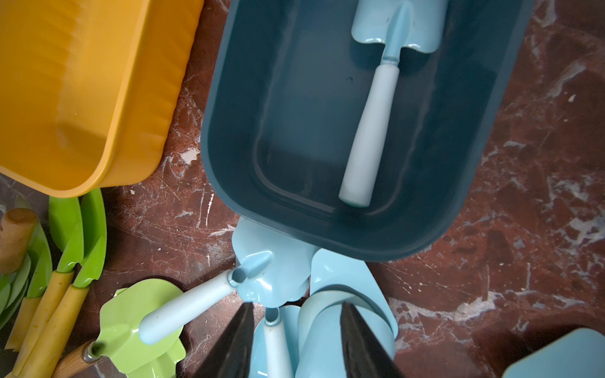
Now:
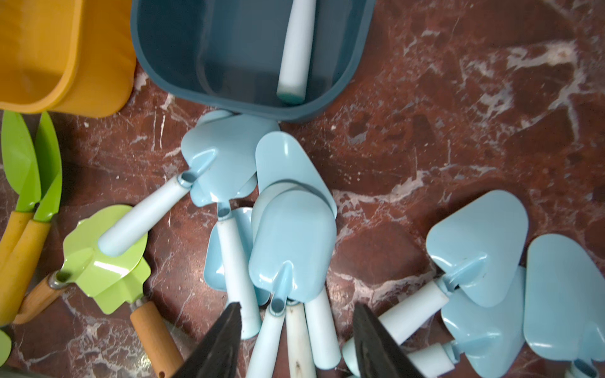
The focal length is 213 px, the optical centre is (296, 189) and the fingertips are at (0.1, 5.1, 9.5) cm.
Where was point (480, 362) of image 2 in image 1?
out of view
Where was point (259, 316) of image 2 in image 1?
out of view
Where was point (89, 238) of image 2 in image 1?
[127, 313]
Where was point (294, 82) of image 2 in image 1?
[360, 190]
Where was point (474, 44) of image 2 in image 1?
[566, 162]
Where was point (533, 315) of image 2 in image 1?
out of view
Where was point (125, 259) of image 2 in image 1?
[162, 343]
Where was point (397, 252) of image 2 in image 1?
[459, 375]
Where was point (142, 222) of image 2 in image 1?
[185, 315]
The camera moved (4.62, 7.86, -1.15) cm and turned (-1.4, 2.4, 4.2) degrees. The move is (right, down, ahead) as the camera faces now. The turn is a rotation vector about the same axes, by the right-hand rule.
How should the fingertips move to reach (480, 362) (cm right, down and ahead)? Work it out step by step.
Same point in image 1: out of view, so can't triangulate
Depth by eye ≈ 17.7 cm
Right of the camera ≈ 15.4 cm
Down from the camera ≈ 13.5 cm
Offset = (right, down, depth) - fingertips = (15.4, 13.5, 17.7) - (0.1, 5.1, 9.5) = (15.3, 8.4, 8.2) cm
Would the fingertips close on that exact spot? no
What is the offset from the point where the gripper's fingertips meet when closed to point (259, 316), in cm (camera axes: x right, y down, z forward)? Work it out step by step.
Same point in image 1: out of view, so can't triangulate
Depth by eye ≈ 20.4 cm
Right of the camera ≈ -3.6 cm
Down from the camera ≈ 11.4 cm
Offset = (right, down, depth) - fingertips = (-3.6, 11.4, 20.4) - (0.1, 5.1, 9.5) = (-3.7, 6.3, 10.9) cm
Would the fingertips close on that exact spot? no
